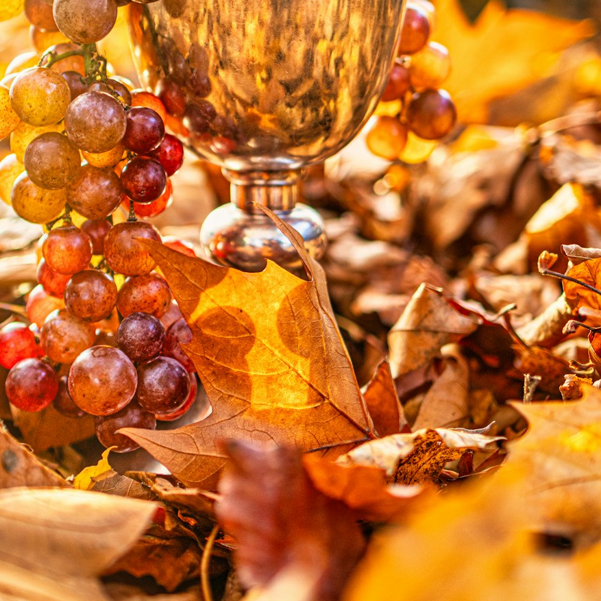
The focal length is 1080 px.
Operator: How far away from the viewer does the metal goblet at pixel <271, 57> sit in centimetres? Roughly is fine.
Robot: Approx. 35 cm.
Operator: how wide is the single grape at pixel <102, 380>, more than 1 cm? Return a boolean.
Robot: True
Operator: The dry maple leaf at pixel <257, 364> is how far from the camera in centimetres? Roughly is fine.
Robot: Approx. 31 cm.
